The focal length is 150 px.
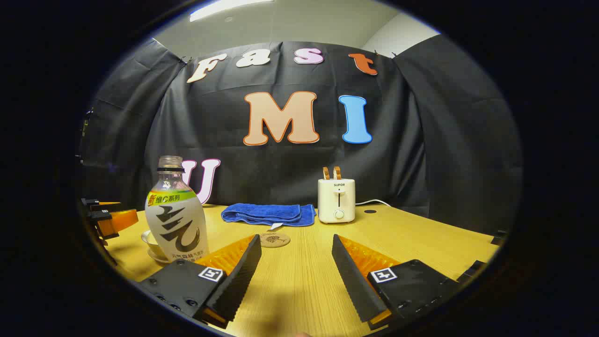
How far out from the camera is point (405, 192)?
1.993ft

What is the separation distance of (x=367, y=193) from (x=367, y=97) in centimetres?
57.4

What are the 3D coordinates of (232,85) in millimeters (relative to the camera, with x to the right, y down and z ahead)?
(-396, -574, 661)

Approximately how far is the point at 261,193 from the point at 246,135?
1.059 ft

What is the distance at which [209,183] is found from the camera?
610mm

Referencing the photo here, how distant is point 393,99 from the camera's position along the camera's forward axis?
627mm

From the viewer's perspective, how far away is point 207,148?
65.8 centimetres

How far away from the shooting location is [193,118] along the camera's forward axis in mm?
641

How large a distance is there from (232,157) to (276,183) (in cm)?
25.7

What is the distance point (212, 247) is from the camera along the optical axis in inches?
9.70

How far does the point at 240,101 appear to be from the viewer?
657mm

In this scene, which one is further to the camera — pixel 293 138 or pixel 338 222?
pixel 293 138

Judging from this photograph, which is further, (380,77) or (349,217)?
(380,77)

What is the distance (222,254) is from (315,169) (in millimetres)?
593

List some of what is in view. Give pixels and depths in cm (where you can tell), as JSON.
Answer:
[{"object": "round cork coaster", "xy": [274, 239], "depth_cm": 31.8}, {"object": "folded blue towel", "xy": [266, 214], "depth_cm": 48.0}, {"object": "ceiling light strip", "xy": [222, 5]}, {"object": "labelled water bottle", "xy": [175, 220]}, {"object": "white two-slot toaster", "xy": [336, 200], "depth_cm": 42.3}, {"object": "light wooden tabletop", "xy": [421, 238]}]

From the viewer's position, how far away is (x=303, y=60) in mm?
680

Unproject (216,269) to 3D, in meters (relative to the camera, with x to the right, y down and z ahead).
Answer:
(-0.053, 0.069, 0.063)
